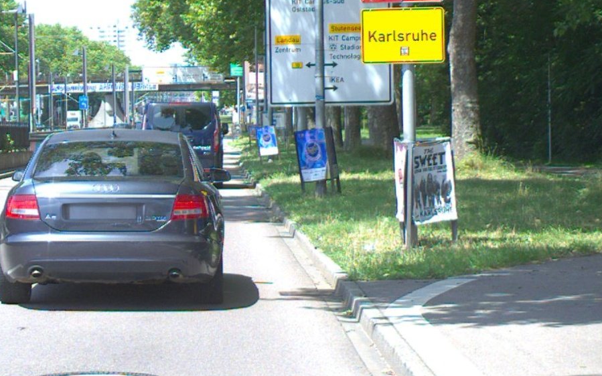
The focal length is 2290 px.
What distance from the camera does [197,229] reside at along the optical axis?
17.5m

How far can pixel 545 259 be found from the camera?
23.0 metres

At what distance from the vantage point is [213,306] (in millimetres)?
18291

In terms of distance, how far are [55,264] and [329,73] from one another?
4277cm

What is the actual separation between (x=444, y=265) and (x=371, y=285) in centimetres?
210

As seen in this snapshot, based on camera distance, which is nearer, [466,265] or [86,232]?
[86,232]

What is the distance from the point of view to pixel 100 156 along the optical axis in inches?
708

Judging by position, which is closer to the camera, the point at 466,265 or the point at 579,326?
the point at 579,326

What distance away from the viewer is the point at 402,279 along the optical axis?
20.1 meters

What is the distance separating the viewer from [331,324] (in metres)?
17.1

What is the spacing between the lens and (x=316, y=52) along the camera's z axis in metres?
59.9

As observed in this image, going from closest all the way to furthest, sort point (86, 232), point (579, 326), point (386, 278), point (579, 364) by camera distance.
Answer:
point (579, 364), point (579, 326), point (86, 232), point (386, 278)

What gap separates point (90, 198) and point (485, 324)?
3306 mm

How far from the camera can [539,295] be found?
18.5 meters

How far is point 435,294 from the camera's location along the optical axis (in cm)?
1853

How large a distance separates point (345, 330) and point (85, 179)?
2.36 meters

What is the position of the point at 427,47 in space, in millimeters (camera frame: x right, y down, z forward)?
(1378, -1519, 25080)

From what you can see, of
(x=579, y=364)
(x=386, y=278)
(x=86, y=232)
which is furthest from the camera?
(x=386, y=278)

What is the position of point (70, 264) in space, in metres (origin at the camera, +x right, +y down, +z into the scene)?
(-1.75, 0.58, 17.35)

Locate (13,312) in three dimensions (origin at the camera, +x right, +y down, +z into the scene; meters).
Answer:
(-2.24, 0.97, 17.84)

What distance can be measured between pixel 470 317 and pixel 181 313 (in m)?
2.44

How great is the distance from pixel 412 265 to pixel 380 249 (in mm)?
3116

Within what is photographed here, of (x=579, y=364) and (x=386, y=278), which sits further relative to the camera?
(x=386, y=278)
